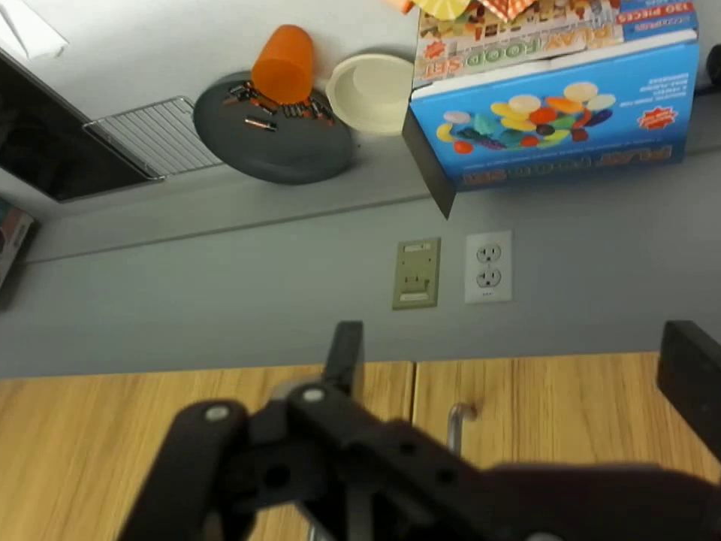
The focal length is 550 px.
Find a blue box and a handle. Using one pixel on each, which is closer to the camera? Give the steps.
Blue box: at (557, 117), depth ≈ 60.0 cm
Handle: at (463, 412), depth ≈ 30.8 cm
Depths: 30.8 < 60.0
Closer to the camera: handle
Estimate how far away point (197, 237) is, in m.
1.077
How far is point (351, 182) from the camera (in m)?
0.981
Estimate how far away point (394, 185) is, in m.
0.938
